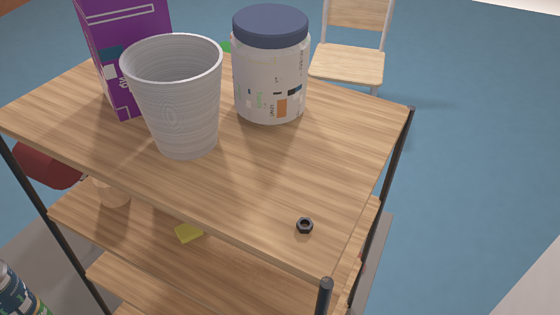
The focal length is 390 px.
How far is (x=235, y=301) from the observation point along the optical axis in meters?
0.46

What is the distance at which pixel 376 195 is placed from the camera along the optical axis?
87.39 inches

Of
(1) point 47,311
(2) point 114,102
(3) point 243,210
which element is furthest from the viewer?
(1) point 47,311

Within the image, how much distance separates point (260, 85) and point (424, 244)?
1836 millimetres

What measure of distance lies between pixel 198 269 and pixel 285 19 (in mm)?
318

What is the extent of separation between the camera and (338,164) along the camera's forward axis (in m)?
0.39

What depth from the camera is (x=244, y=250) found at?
1.088 feet

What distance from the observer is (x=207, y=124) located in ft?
1.21

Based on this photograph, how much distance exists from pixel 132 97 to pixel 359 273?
20.25 inches

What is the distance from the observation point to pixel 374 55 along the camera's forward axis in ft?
8.07

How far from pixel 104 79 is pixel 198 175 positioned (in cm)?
14.9

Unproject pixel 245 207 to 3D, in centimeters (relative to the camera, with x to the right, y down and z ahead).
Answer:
(-3.1, 4.5, 35.1)

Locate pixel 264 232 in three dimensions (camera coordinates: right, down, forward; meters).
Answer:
(-0.013, 0.064, 0.332)

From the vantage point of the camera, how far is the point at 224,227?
1.097 feet

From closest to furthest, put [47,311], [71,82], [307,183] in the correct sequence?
[307,183] → [71,82] → [47,311]

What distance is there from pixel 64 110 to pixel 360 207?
0.35 m

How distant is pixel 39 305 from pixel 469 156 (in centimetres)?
243.5

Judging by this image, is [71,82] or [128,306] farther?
[128,306]

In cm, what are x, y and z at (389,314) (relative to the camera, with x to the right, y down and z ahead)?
(48.2, 69.5, 171.6)

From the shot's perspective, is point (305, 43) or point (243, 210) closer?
point (243, 210)

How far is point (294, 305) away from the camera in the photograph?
46.1 cm

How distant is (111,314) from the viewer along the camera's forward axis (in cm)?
78.0

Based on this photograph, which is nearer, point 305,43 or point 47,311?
point 305,43
